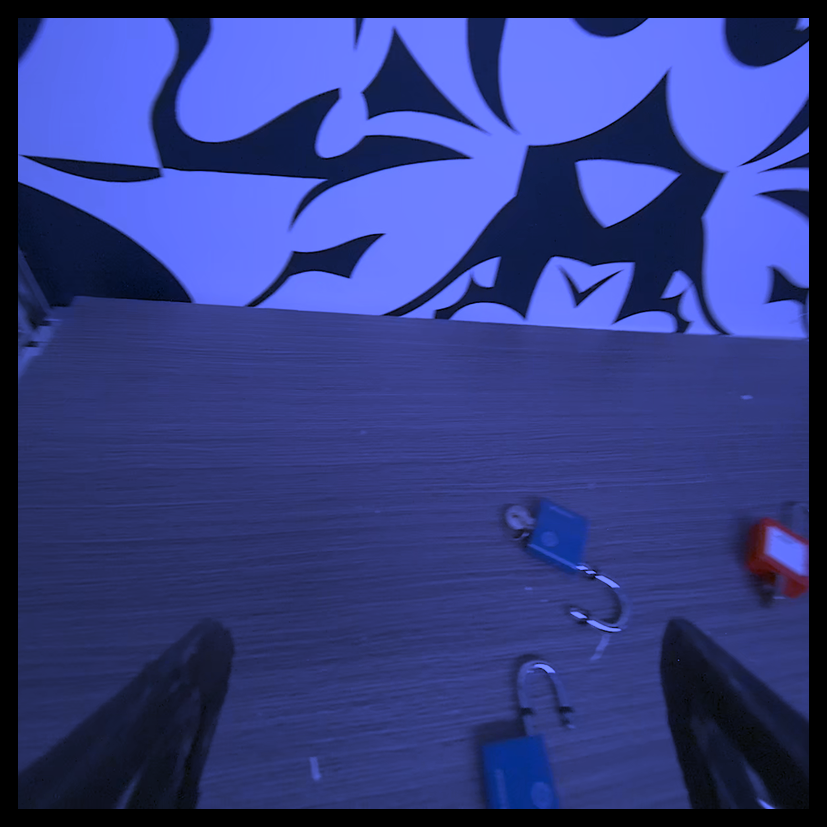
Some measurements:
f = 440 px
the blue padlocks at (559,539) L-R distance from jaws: Right 4 in.
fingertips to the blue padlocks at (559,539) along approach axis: 7 in.
